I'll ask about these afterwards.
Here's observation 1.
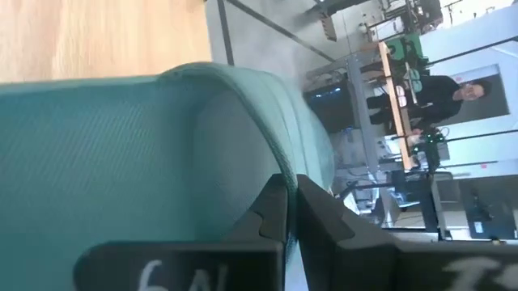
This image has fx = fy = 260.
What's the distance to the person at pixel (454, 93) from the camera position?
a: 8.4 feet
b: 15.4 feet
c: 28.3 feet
a
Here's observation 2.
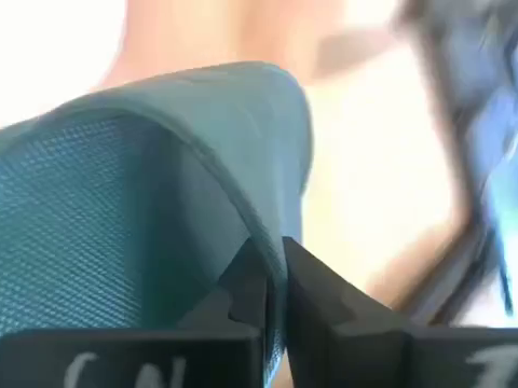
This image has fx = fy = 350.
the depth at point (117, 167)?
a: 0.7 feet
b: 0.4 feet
b
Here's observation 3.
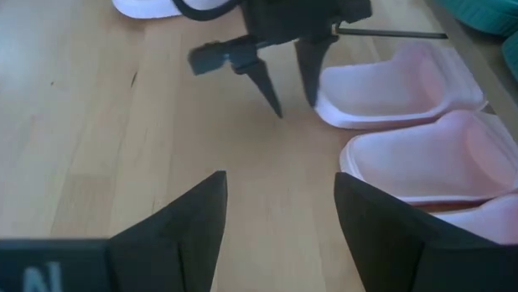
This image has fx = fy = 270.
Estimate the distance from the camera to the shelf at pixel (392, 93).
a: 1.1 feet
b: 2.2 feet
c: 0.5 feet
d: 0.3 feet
a
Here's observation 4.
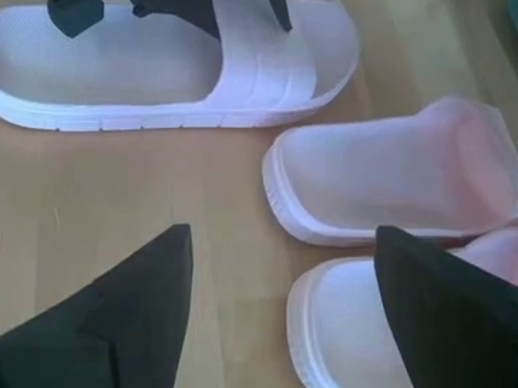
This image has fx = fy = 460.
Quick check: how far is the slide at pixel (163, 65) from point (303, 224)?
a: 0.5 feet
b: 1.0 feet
a
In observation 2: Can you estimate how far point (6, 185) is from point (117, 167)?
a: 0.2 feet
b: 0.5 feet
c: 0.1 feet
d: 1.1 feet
c
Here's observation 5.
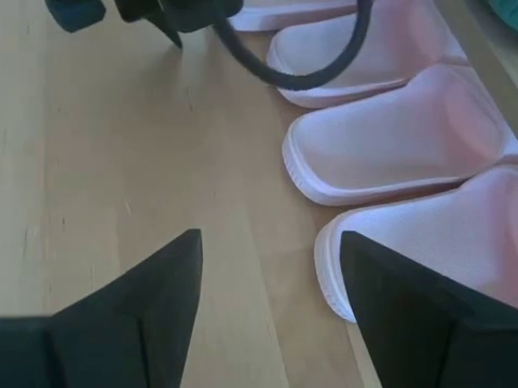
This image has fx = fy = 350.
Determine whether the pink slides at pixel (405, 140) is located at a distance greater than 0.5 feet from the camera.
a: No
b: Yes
b
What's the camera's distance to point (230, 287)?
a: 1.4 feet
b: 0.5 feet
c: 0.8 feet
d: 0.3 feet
c
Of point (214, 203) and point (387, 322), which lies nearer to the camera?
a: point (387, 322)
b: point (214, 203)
a
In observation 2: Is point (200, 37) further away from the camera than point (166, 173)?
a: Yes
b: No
a
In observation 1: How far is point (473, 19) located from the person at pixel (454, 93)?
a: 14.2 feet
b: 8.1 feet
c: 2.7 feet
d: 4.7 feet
c
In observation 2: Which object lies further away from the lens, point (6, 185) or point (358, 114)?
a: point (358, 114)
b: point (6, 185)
a
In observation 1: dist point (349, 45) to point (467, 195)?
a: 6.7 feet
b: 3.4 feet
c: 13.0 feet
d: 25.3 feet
a
